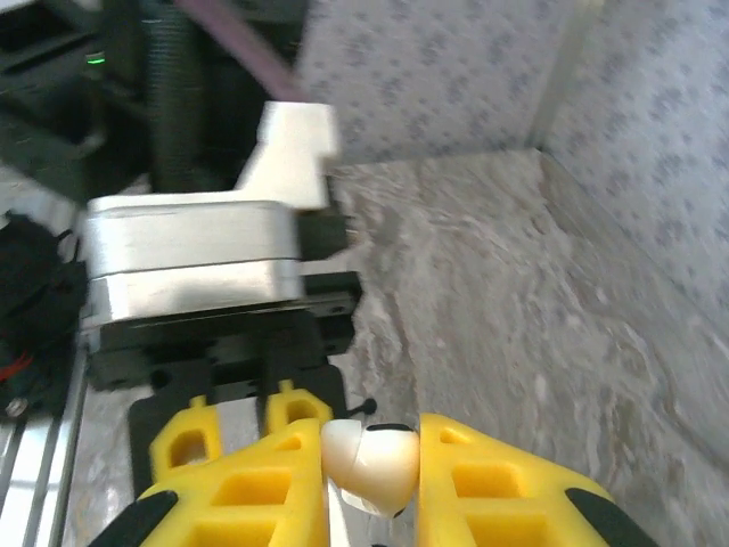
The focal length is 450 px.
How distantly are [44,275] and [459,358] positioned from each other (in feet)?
1.37

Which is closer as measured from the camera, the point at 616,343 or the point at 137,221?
the point at 137,221

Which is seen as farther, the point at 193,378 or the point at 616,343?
the point at 616,343

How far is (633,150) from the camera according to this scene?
0.65m

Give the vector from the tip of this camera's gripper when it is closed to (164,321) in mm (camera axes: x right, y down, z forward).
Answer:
(-65, -20, 48)

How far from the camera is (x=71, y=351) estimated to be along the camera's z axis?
17.78 inches

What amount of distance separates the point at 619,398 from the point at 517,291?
0.535 feet

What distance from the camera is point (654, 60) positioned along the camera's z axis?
59.6 cm

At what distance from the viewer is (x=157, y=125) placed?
6.31 inches

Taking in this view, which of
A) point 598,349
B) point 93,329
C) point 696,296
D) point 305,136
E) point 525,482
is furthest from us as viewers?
point 696,296

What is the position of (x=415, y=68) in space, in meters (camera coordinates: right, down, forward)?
(0.075, -0.317, 0.689)

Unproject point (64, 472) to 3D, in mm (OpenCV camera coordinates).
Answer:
(-260, 171, 379)

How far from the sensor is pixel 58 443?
394mm

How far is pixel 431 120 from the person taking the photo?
764 millimetres

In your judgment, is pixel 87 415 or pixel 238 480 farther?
pixel 87 415

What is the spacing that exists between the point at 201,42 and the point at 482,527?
0.523 ft

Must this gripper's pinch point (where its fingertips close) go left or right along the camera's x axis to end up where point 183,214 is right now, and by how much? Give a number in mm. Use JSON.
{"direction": "left", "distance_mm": 40}

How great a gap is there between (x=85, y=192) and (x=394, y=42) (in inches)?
22.56

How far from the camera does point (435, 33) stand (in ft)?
2.15

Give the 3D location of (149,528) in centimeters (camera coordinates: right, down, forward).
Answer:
(-2.8, 3.2, 5.6)

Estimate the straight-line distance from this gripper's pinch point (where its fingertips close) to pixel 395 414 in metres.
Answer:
0.36

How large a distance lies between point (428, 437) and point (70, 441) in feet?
1.44

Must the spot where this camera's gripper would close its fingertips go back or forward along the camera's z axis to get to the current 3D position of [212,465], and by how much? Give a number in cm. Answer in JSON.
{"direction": "back", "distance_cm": 2.1}

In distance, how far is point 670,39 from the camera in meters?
0.57

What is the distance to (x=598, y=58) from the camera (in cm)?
68.6

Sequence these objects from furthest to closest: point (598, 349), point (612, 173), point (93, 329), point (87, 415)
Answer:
1. point (612, 173)
2. point (598, 349)
3. point (87, 415)
4. point (93, 329)
